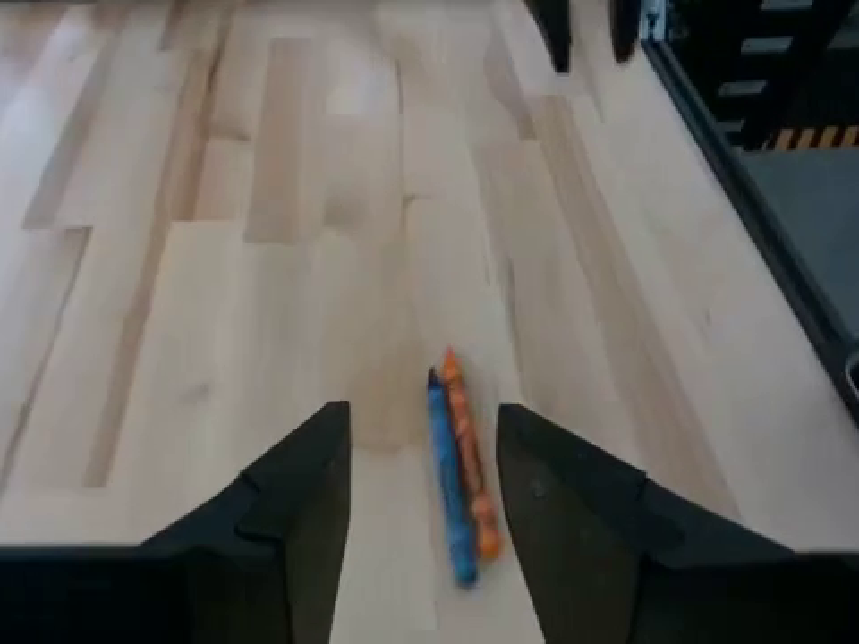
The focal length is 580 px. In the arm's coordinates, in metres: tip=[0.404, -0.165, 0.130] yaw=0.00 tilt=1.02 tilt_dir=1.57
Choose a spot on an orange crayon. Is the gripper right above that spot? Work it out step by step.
Orange crayon: pixel (482, 508)
Where the gripper would land: (400, 599)
Gap right in the image ≈ 0.031 m
Gap up in the image ≈ 0.030 m
Image right, in the arm's axes = (cos(yaw), sin(yaw)) = (cos(0.00), sin(0.00)) = (1.000, 0.000)
Image up, in the arm's axes = (-sin(yaw), cos(yaw)) = (0.000, 1.000)
Move = gap right × image right + gap up × image up = 0.031 × (1.000, 0.000) + 0.030 × (0.000, 1.000) = (0.031, 0.030) m
New position = tip + move = (0.404, -0.165) + (0.031, 0.030) = (0.435, -0.135) m
Length of the move = √(0.031² + 0.030²) = 0.043 m
Lined up (within 0.02 m)? 0.043 ≥ 0.02, so no
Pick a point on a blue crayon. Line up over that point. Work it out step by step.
Blue crayon: pixel (462, 546)
Where the gripper would land: (400, 599)
Gap right in the image ≈ 0.023 m
Gap up in the image ≈ 0.017 m
Image right, in the arm's axes = (cos(yaw), sin(yaw)) = (cos(0.00), sin(0.00)) = (1.000, 0.000)
Image up, in the arm's axes = (-sin(yaw), cos(yaw)) = (0.000, 1.000)
Move = gap right × image right + gap up × image up = 0.023 × (1.000, 0.000) + 0.017 × (0.000, 1.000) = (0.023, 0.017) m
New position = tip + move = (0.404, -0.165) + (0.023, 0.017) = (0.427, -0.148) m
Length of the move = √(0.023² + 0.017²) = 0.029 m
Lined up before moving (within 0.02 m)? 0.029 ≥ 0.02, so no
